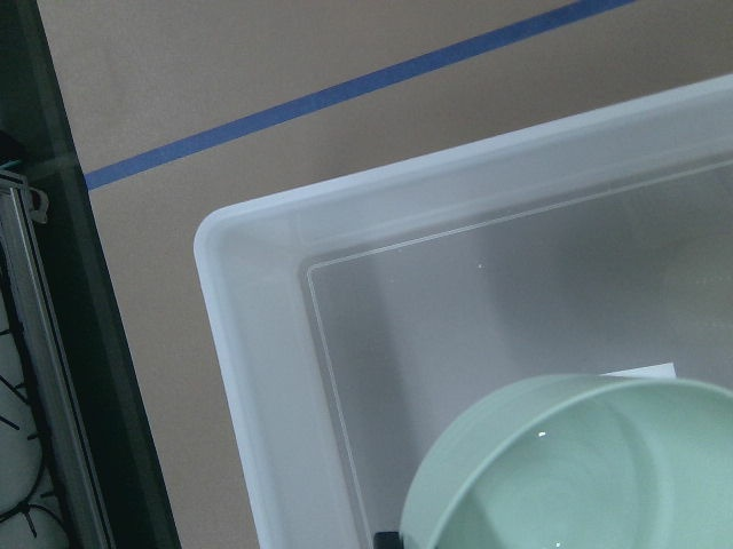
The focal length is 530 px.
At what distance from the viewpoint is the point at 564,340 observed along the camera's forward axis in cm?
27.5

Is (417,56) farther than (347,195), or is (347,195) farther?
(417,56)

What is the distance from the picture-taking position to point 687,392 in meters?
0.18

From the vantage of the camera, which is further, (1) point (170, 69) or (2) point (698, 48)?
(1) point (170, 69)

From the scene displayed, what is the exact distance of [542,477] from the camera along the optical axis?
0.645 feet

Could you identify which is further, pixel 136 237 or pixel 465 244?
pixel 136 237

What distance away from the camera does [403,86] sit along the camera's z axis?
0.957ft

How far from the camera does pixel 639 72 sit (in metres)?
0.28

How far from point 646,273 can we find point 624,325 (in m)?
0.03

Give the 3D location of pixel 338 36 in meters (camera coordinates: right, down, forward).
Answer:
(-0.016, -0.135, 0.298)

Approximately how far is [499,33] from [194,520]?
31.5 centimetres

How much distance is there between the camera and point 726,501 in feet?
0.61

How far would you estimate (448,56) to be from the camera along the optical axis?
0.29 metres

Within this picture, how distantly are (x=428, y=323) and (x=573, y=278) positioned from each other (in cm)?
7.8

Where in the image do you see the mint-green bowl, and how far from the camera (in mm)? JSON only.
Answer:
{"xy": [573, 468], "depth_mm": 196}

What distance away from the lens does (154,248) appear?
0.31 m

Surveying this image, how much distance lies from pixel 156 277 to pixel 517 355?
0.20m

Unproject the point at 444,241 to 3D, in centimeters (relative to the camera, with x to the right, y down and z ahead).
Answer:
(4.2, -1.9, 28.5)
